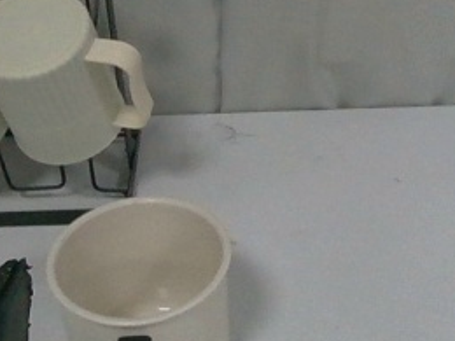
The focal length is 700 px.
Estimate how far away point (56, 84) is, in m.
0.418
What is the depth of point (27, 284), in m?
0.100
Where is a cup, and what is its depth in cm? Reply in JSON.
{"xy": [137, 266], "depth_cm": 40.8}
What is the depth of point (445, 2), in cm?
57.1
